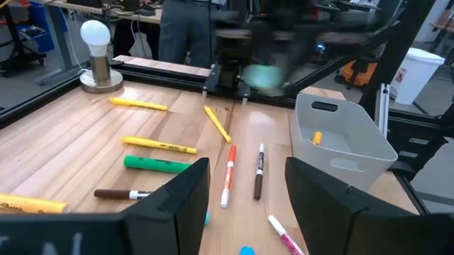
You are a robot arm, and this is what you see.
Question: Turning the camera which way, right or left, would fail to move the green marker at (135, 162) toward the centre of the frame?
Answer: right

Question: Would a robot be mistaken if it reported that the green marker at (135, 162) appears left of the pink marker at (281, 231) in the camera image?
Answer: no

Question: Drawing a vertical divider line midway between the yellow marker at (133, 140) and the pink marker at (281, 231), which side of it is the yellow marker at (133, 140) on, left or right?
Answer: left

